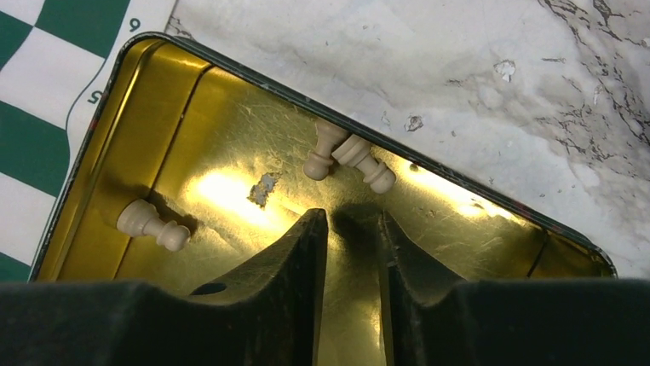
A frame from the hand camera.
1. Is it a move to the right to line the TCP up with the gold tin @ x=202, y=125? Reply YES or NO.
NO
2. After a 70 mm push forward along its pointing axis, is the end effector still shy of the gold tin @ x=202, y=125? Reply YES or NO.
NO
